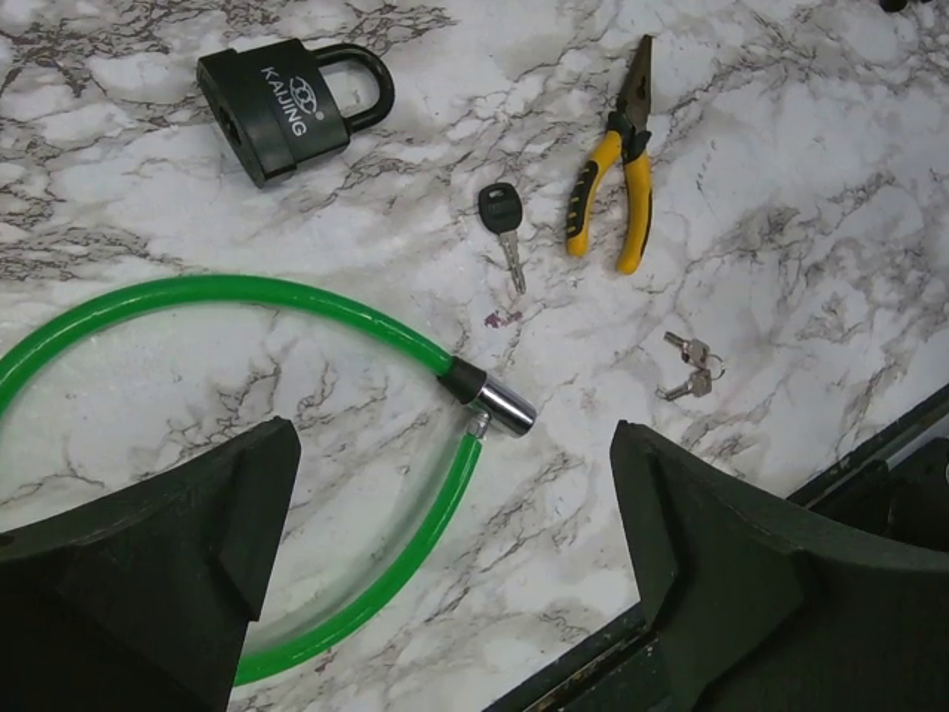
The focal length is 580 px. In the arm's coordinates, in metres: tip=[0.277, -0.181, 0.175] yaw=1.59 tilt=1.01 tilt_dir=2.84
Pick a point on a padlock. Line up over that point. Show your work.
Padlock: pixel (275, 110)
Where the gripper would land: (323, 418)
Error right in the image ≈ -0.030 m
Error up in the image ≈ 0.138 m
Image right, in the arm's axes = (cos(yaw), sin(yaw)) = (cos(1.59), sin(1.59)) = (-0.019, 1.000)
Image up, in the arm's axes = (-sin(yaw), cos(yaw)) = (-1.000, -0.019)
Move = error right * image right + error up * image up = -0.030 * (-0.019, 1.000) + 0.138 * (-1.000, -0.019) = (-0.137, -0.033) m
Goal = tip + move = (0.277, -0.181) + (-0.137, -0.033) = (0.140, -0.214) m
Distance to move = sqrt((-0.137)^2 + (-0.033)^2) = 0.141 m
Lined up before the move (within 0.02 m)? 0.141 >= 0.02, so no
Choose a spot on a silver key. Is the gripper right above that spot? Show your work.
Silver key: pixel (693, 349)
Where the gripper would land: (323, 418)
Error right in the image ≈ 0.254 m
Error up in the image ≈ 0.042 m
Image right, in the arm's axes = (cos(yaw), sin(yaw)) = (cos(1.59), sin(1.59)) = (-0.019, 1.000)
Image up, in the arm's axes = (-sin(yaw), cos(yaw)) = (-1.000, -0.019)
Move = error right * image right + error up * image up = 0.254 * (-0.019, 1.000) + 0.042 * (-1.000, -0.019) = (-0.047, 0.253) m
Goal = tip + move = (0.277, -0.181) + (-0.047, 0.253) = (0.230, 0.072) m
Distance to move = sqrt((-0.047)^2 + 0.253^2) = 0.257 m
Lined up (within 0.02 m)? 0.257 >= 0.02, so no
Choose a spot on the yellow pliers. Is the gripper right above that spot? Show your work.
Yellow pliers: pixel (627, 137)
Where the gripper would land: (323, 418)
Error right in the image ≈ 0.183 m
Error up in the image ≈ 0.174 m
Image right, in the arm's axes = (cos(yaw), sin(yaw)) = (cos(1.59), sin(1.59)) = (-0.019, 1.000)
Image up, in the arm's axes = (-sin(yaw), cos(yaw)) = (-1.000, -0.019)
Move = error right * image right + error up * image up = 0.183 * (-0.019, 1.000) + 0.174 * (-1.000, -0.019) = (-0.177, 0.180) m
Goal = tip + move = (0.277, -0.181) + (-0.177, 0.180) = (0.100, -0.001) m
Distance to move = sqrt((-0.177)^2 + 0.180^2) = 0.252 m
Lined up (within 0.02 m)? 0.252 >= 0.02, so no
